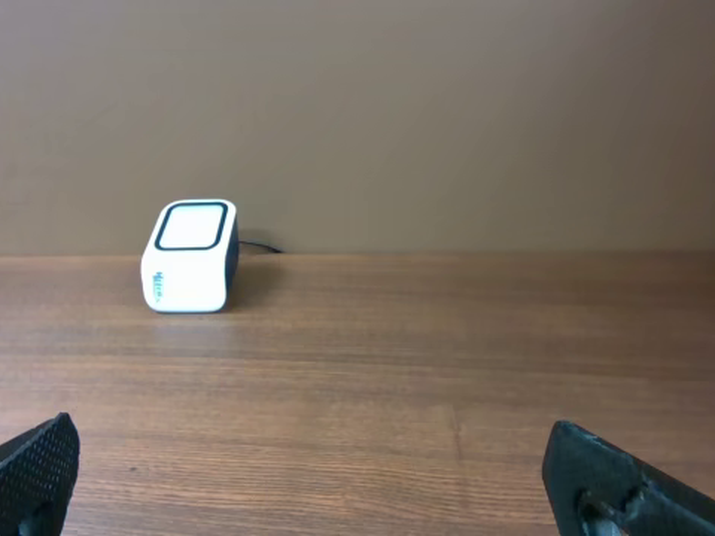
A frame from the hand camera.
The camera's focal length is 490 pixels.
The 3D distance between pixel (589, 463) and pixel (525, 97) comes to twenty-two inches.
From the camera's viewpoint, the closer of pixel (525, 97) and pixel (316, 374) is pixel (316, 374).
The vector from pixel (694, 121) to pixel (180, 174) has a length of twenty-four inches.
